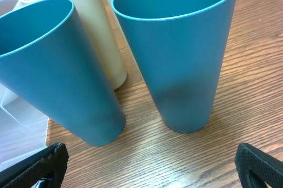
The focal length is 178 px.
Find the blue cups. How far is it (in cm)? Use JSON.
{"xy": [46, 73], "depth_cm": 13.4}
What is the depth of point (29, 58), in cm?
12.0
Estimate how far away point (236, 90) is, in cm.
25.7
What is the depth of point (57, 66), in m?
0.136
